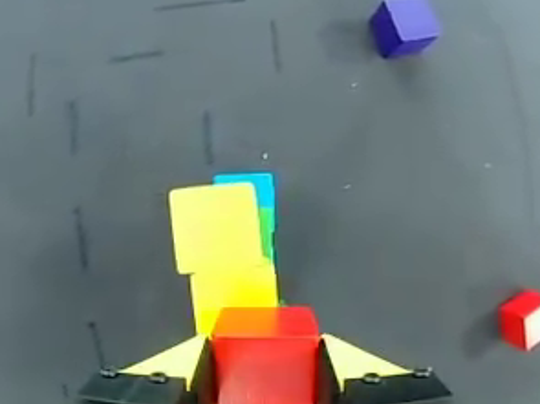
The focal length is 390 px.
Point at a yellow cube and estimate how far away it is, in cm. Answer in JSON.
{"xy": [215, 218], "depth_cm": 13.4}
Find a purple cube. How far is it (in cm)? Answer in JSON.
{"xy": [405, 22], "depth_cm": 20.4}
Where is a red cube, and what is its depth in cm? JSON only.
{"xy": [528, 315], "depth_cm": 20.5}
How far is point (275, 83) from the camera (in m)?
0.23
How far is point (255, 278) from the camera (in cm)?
13.4
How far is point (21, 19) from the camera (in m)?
0.22
